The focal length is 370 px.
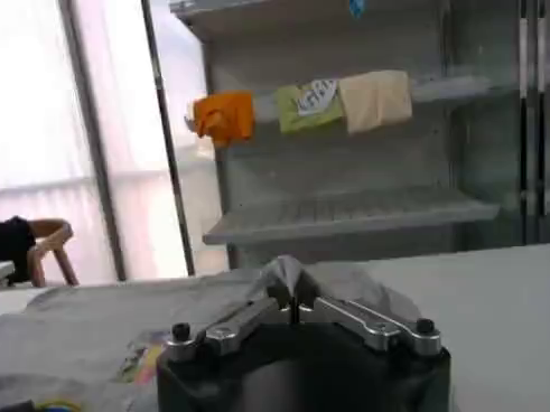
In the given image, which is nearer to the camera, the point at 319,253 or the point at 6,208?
the point at 319,253

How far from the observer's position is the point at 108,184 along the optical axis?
6.237 ft

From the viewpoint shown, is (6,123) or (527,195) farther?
(6,123)

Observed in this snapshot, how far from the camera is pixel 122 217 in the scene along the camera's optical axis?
6.306 feet

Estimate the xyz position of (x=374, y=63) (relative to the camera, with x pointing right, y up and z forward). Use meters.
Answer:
(0.383, 0.547, 1.423)

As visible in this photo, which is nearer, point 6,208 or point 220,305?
point 220,305

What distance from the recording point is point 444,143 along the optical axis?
55.28 inches

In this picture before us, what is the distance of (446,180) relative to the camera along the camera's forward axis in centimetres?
142.3

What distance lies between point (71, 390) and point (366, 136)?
130.2cm

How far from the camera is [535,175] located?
0.947 m

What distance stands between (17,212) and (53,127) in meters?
0.529

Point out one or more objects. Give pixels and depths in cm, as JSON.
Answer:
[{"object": "shirt", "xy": [87, 324], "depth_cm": 51.1}]

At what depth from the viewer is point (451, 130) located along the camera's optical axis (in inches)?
54.14

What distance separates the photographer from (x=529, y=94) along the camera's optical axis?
0.921m

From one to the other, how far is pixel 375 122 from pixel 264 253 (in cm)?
73.0

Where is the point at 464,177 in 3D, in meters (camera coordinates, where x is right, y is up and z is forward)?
(0.699, 0.105, 1.353)

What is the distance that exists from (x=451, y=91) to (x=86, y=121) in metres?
1.645

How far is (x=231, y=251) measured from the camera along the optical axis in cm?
155.0
